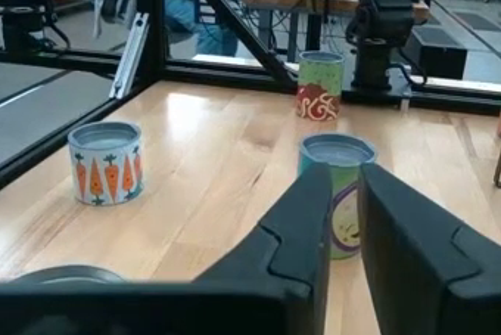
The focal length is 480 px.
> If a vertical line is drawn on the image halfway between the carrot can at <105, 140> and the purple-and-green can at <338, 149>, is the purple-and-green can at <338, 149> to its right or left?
Right
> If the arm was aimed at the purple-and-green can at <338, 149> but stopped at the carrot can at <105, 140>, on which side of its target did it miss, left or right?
Left
